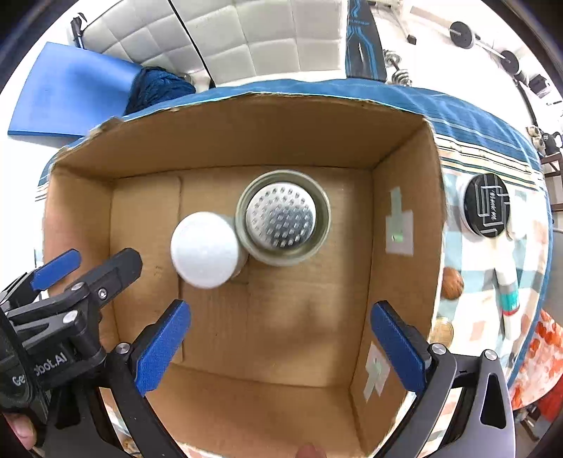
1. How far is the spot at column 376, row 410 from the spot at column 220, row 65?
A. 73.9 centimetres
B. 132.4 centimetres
A.
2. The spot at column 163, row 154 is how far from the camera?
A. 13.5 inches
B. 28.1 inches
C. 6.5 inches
C.
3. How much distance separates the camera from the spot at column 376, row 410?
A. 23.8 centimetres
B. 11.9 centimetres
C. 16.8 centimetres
B.
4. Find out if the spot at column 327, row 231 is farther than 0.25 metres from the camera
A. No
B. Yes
A.
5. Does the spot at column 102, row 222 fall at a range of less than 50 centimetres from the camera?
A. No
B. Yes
B.
